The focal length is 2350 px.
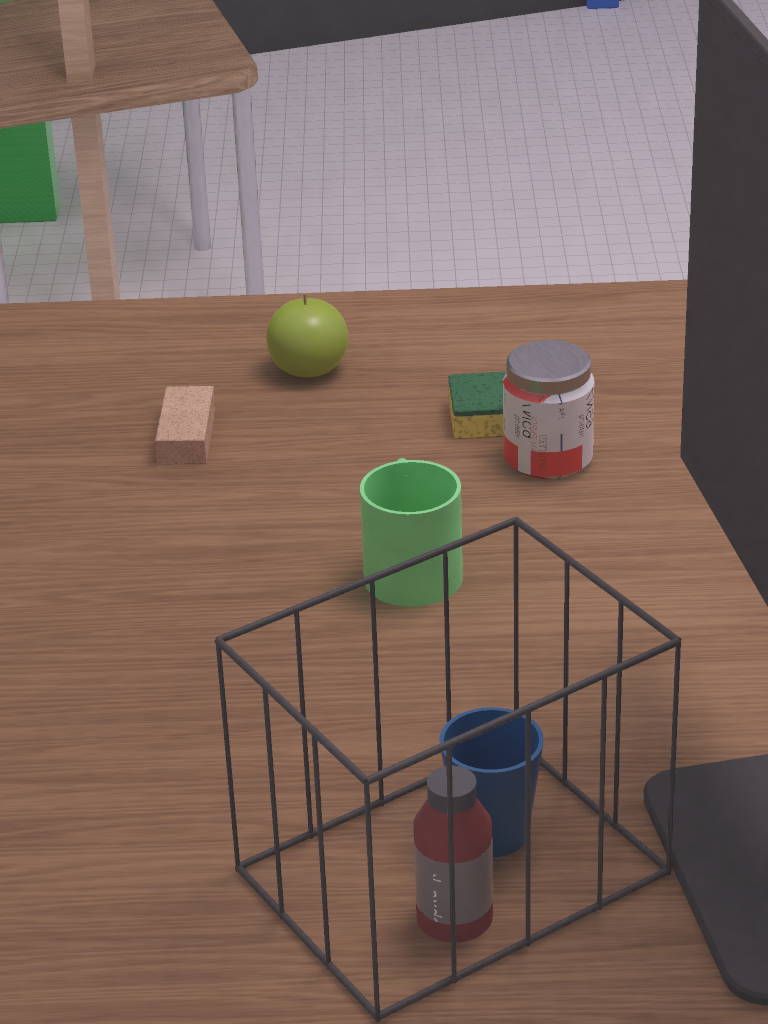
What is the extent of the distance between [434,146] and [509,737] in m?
2.79

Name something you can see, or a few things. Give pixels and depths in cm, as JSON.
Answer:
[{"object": "bottle", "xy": [466, 859], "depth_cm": 142.7}, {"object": "jar", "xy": [548, 409], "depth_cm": 186.8}]

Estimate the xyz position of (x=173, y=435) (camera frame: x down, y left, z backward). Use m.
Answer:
(-0.063, 0.174, -1.942)

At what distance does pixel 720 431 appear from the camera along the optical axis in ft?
5.11

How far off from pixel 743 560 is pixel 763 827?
0.572ft

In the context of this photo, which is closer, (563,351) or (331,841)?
(331,841)

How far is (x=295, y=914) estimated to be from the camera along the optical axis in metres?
1.49

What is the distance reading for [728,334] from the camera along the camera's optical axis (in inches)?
59.49

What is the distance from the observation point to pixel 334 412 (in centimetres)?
201.1

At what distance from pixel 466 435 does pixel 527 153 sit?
2.28 meters

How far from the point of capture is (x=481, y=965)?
1.44 m

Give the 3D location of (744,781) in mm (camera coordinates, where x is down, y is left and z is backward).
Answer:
(180, -240, -1568)

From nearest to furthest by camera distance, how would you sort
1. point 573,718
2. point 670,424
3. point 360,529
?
point 573,718, point 360,529, point 670,424

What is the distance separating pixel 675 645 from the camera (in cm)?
140.5

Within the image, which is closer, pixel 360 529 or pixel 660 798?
pixel 660 798

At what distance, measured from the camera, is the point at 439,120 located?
169.35 inches

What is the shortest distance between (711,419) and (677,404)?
432 millimetres

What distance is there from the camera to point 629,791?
5.180 ft
